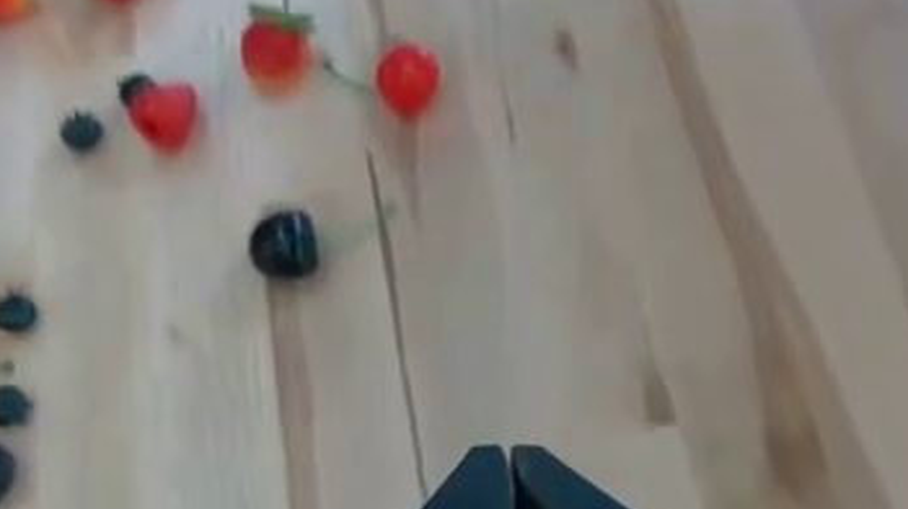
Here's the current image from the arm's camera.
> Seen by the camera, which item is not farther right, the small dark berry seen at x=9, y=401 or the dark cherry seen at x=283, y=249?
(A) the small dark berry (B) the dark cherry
A
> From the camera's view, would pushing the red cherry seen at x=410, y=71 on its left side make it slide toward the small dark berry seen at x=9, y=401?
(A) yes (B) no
B
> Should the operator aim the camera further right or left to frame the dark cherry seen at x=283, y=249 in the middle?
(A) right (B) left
B
